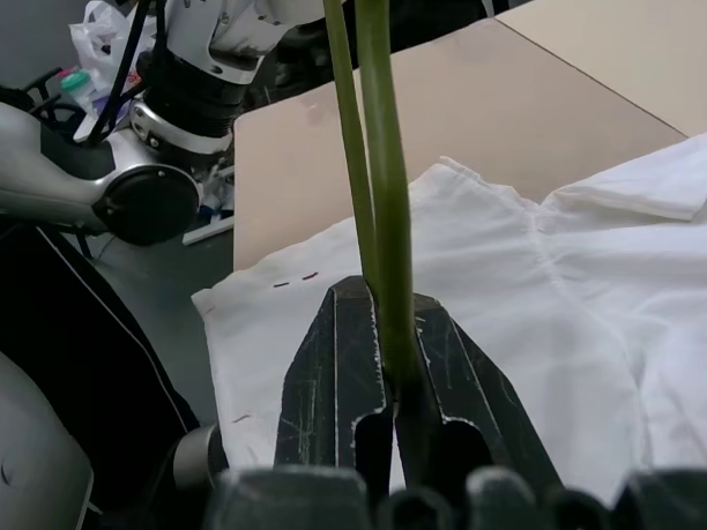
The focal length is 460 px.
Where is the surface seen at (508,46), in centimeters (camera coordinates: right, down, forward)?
(18.8, -26.4, 55.5)

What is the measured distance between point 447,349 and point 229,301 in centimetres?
33.3

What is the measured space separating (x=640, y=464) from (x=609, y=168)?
237mm

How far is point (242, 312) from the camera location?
367 mm

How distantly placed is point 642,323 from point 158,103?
0.313 metres

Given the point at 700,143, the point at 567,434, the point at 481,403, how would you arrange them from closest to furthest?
the point at 481,403 → the point at 567,434 → the point at 700,143

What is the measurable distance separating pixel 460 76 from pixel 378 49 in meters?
0.526

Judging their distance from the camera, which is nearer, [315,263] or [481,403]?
[481,403]

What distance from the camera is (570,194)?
32.0 centimetres

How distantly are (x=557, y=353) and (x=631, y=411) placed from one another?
0.047 metres

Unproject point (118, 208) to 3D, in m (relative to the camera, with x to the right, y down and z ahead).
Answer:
(-0.154, -0.037, 0.299)

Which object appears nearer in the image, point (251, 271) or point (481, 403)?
point (481, 403)

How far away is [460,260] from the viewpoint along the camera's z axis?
1.082ft

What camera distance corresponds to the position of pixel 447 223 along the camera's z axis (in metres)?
0.359

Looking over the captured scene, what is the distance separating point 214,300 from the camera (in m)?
0.386

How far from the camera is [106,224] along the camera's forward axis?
1.004 feet

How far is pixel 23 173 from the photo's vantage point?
275 mm

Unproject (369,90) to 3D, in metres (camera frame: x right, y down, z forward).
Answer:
(0.002, -0.024, 0.063)

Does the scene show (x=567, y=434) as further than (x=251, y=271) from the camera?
No

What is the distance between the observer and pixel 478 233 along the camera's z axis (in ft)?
1.109

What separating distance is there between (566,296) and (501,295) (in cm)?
3.8

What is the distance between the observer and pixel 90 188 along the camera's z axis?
29.0 centimetres

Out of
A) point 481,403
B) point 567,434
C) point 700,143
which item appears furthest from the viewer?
point 700,143
